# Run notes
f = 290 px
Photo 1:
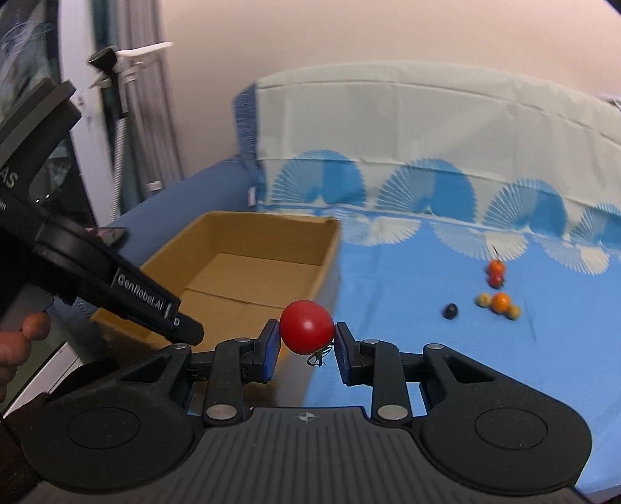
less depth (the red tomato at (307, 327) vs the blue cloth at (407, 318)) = red tomato
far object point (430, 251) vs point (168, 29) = point (168, 29)
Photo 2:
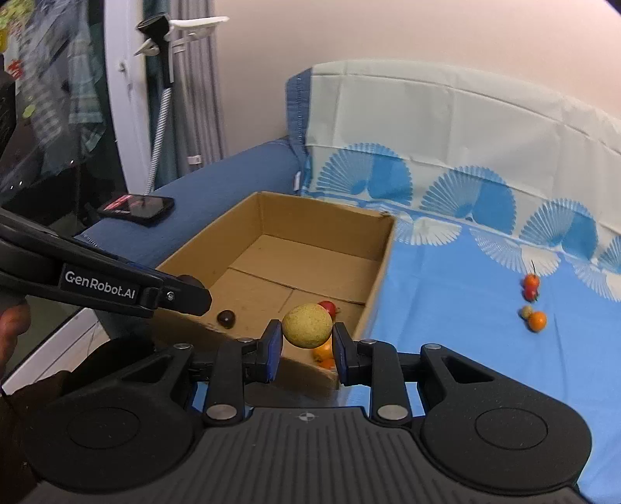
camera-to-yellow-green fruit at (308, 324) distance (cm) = 13.5
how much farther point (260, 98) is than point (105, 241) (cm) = 59.9
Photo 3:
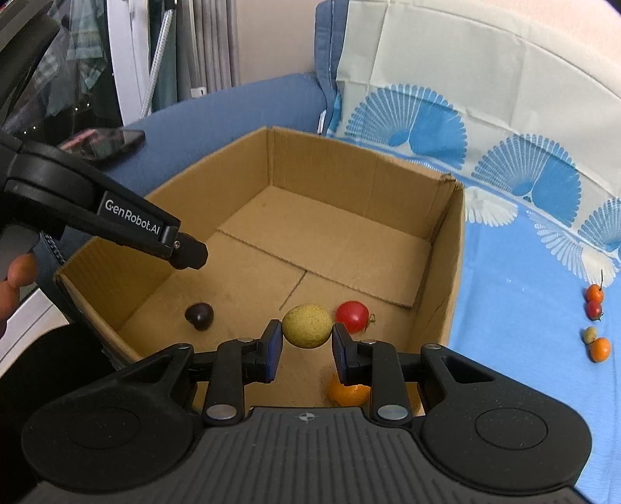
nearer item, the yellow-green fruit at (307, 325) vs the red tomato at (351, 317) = yellow-green fruit
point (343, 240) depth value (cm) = 36.6
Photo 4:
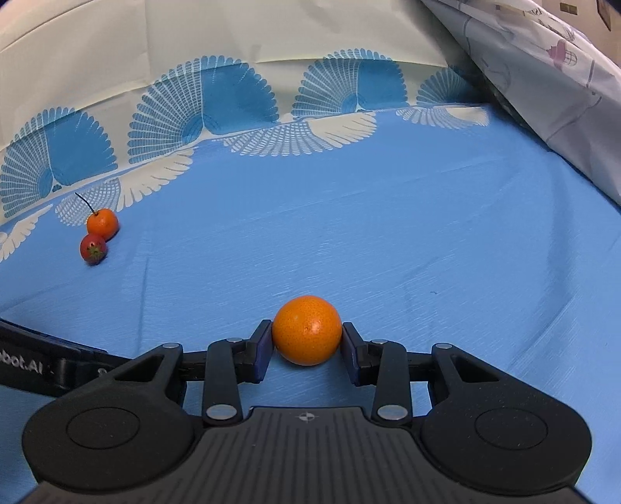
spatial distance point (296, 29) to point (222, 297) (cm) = 47.6
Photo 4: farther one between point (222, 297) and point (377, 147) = point (377, 147)
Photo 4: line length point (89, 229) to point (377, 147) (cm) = 36.2
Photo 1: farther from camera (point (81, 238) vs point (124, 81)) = point (124, 81)
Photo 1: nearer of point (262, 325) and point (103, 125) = point (262, 325)
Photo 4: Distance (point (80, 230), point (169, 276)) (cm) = 19.2
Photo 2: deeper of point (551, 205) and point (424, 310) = point (551, 205)
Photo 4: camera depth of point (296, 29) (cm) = 39.0
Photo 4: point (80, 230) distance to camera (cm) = 28.1
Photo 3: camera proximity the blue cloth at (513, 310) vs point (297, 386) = point (297, 386)
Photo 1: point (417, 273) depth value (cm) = 55.2
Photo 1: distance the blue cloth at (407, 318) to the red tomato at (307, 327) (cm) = 37.2
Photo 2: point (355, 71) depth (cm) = 65.8
